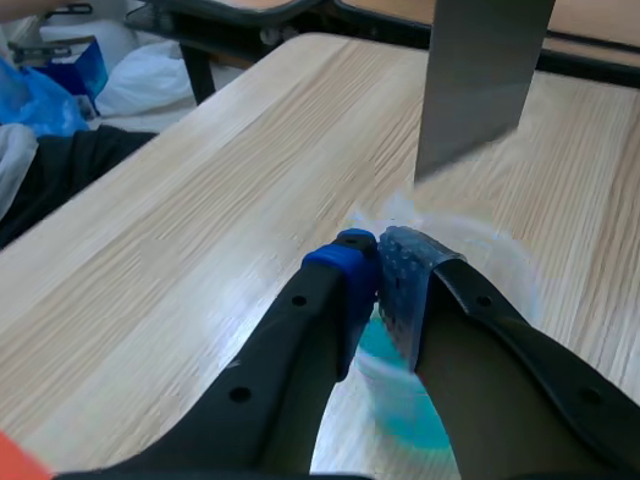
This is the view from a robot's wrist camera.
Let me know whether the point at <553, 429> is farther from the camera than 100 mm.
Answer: no
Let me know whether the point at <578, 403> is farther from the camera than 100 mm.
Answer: no
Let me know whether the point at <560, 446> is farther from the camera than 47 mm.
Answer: yes
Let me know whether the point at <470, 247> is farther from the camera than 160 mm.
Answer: yes
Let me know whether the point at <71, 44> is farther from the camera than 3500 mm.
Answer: no
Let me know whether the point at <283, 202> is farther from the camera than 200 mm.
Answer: yes
